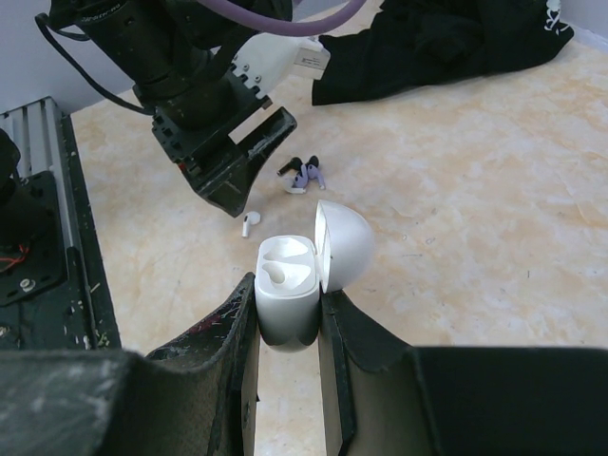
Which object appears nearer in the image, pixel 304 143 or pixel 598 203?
pixel 598 203

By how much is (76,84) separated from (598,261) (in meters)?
0.78

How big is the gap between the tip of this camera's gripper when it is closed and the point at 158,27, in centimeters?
18.1

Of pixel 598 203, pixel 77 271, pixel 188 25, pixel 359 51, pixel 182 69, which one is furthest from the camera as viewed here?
pixel 359 51

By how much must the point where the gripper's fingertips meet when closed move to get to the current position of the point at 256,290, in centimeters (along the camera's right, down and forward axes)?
(-1.1, -0.1, -3.1)

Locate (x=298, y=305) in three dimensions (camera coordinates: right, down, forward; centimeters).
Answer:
(-0.2, 2.3, 11.4)

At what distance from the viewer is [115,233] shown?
1.433 ft

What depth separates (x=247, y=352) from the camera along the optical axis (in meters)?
0.09

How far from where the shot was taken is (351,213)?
12.6 centimetres

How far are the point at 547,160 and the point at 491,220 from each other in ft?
0.37

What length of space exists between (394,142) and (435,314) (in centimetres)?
22.5

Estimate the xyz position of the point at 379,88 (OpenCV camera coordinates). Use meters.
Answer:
(0.102, -0.192, 0.500)

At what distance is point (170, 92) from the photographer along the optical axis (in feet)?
0.84

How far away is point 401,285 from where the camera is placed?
1.145 ft

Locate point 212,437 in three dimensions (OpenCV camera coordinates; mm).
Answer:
(-15, 34, 61)

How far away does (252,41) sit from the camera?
0.987ft

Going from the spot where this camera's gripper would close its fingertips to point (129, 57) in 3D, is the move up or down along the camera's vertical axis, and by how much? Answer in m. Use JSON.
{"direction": "up", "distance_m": 0.127}

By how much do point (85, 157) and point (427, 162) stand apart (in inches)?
18.37

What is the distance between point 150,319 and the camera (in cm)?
36.4

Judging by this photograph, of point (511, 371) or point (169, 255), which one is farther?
point (169, 255)

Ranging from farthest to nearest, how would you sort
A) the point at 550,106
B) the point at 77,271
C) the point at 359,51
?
the point at 359,51, the point at 550,106, the point at 77,271

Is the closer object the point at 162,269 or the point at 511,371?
the point at 511,371

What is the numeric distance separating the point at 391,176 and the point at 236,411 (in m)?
0.38

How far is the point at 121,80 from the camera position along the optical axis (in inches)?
26.10

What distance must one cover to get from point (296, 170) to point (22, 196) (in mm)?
313

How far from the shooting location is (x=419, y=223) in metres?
0.39

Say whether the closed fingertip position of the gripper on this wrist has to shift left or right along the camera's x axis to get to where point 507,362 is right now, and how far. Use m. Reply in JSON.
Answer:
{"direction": "right", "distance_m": 0.022}
